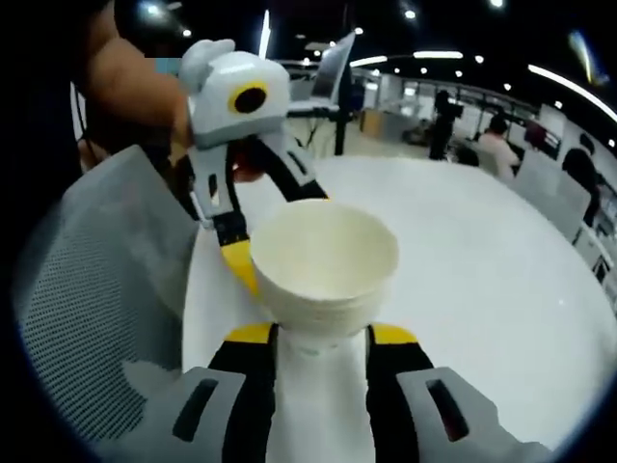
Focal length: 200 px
distant one of the spot at (155, 329), the spot at (284, 100) - The spot at (155, 329).
distant one of the spot at (354, 181), the spot at (444, 320) - The spot at (354, 181).
distant one of the spot at (381, 73), the spot at (476, 269) - The spot at (381, 73).
the spot at (476, 269) to the spot at (354, 181) straight line - 31 cm.
the spot at (481, 291) depth estimate - 20 cm.
Euclidean the spot at (444, 320)–the spot at (481, 291) - 9 cm.
the spot at (155, 329) distance from the spot at (381, 73) - 627 cm.
